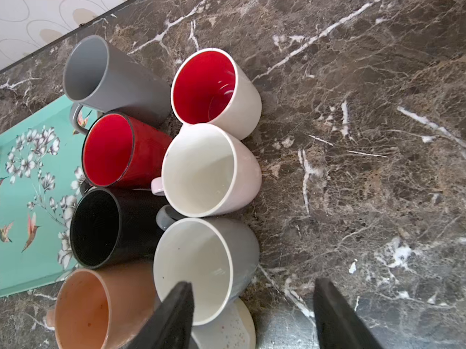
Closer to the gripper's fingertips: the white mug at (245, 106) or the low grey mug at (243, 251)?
The low grey mug
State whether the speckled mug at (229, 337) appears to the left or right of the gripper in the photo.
Left
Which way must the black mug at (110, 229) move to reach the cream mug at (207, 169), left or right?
Right
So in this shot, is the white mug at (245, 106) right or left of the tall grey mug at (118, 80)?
Right
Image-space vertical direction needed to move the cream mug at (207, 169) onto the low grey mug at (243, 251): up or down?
Down
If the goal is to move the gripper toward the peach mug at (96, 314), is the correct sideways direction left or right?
Left
